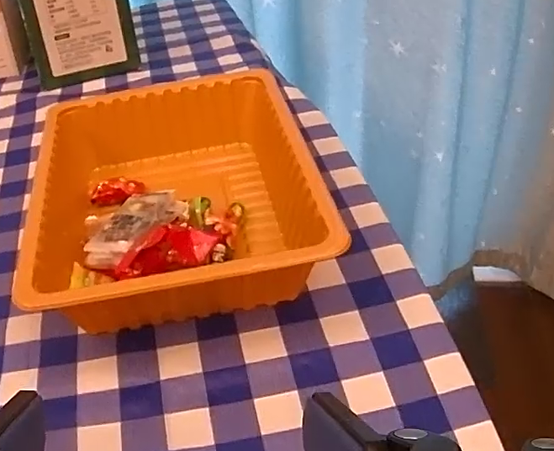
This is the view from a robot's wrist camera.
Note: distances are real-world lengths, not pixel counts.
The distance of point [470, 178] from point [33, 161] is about ninety-one centimetres.
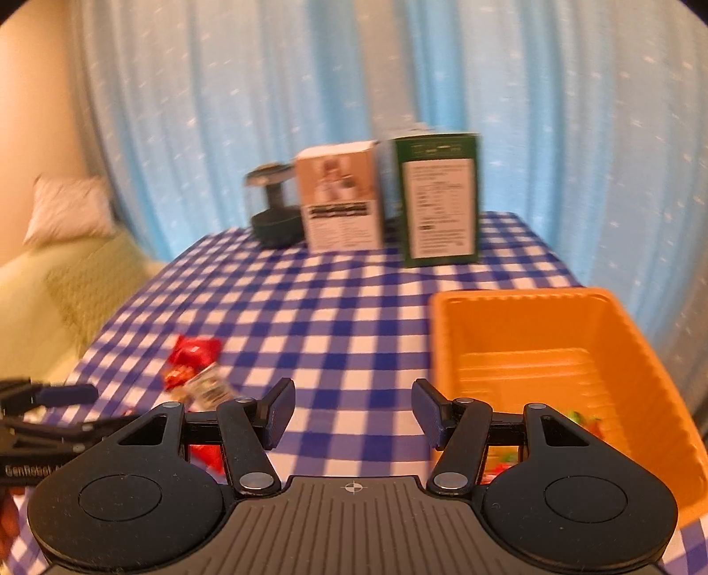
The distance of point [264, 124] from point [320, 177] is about forty-five centimetres.
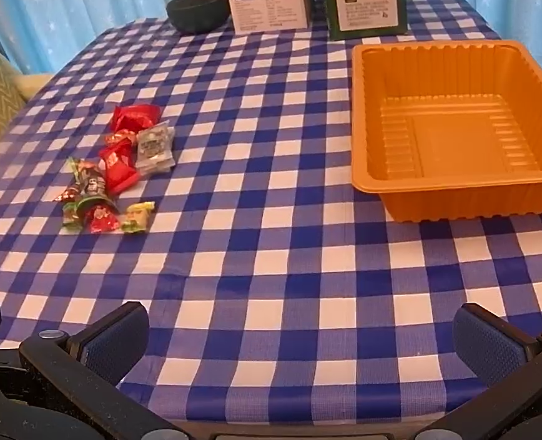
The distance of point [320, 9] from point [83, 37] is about ninety centimetres.
